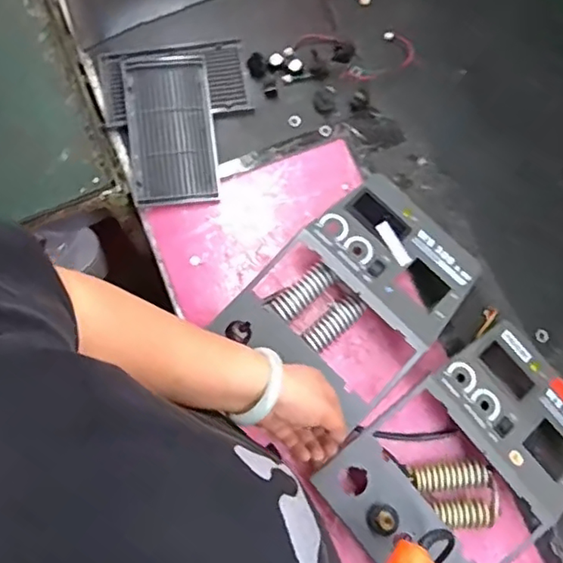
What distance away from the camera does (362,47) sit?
31.94 inches

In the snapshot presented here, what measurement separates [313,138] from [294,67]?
104 millimetres

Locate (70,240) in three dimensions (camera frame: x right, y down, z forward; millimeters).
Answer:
(-372, -73, 995)

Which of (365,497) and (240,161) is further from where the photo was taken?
(240,161)

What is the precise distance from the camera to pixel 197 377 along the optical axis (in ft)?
1.563

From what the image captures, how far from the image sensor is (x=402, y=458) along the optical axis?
2.300 feet

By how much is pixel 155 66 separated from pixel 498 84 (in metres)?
0.472

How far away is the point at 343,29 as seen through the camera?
0.817 meters

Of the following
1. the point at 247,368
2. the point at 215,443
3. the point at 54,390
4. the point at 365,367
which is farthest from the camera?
the point at 365,367

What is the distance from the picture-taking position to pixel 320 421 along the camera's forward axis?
55.4 centimetres

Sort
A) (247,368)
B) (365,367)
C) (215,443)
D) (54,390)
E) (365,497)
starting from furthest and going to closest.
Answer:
(365,367) > (365,497) > (247,368) > (215,443) > (54,390)

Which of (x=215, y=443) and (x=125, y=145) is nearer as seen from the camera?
(x=215, y=443)

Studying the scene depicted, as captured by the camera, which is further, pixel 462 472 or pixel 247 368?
pixel 462 472

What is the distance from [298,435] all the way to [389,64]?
1.707ft

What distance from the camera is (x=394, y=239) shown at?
70.7 centimetres

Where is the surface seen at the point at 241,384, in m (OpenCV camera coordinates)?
(-0.036, 0.089, 0.505)

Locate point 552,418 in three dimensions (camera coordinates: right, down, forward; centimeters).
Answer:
(30.7, 15.5, 68.9)

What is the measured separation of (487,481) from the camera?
0.688m

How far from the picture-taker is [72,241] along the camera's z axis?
0.997 metres

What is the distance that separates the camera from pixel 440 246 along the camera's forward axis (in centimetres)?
71.8

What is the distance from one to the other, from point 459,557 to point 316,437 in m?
0.212

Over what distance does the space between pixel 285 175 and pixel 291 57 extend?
0.170 metres

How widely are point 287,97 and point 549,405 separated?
0.508m
